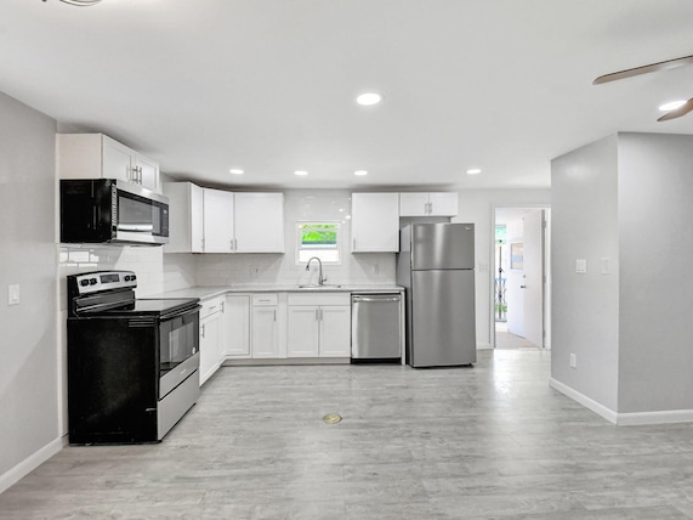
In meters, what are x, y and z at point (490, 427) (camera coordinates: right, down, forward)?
(1.10, 1.28, 2.90)

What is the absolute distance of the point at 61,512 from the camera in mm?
1938

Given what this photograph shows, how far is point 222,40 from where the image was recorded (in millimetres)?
1641

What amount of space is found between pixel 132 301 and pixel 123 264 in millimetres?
396

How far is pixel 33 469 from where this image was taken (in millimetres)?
2315

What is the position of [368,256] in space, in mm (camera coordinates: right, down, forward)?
(301, -42, 5266)

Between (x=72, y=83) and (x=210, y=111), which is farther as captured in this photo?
(x=210, y=111)

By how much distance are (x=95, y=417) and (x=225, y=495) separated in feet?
4.04

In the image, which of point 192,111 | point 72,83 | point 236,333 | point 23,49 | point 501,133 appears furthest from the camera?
point 236,333

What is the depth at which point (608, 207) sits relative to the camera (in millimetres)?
3007

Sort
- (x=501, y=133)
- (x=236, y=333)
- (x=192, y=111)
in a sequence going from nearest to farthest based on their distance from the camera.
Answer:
(x=192, y=111), (x=501, y=133), (x=236, y=333)

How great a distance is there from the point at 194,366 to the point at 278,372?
1233 millimetres

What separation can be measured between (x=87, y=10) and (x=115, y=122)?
135 cm

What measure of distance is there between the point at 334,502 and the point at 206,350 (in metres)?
2.30

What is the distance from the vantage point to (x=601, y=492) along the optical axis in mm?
2097

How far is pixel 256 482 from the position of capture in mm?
2185

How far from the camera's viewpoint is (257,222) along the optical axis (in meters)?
4.89

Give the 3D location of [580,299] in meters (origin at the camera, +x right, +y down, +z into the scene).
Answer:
(2.05, 0.35, 3.33)

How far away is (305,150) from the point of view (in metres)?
3.33

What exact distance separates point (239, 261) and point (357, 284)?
164cm

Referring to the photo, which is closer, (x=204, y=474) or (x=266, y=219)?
(x=204, y=474)

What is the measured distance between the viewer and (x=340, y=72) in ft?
6.35

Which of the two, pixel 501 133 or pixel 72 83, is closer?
pixel 72 83
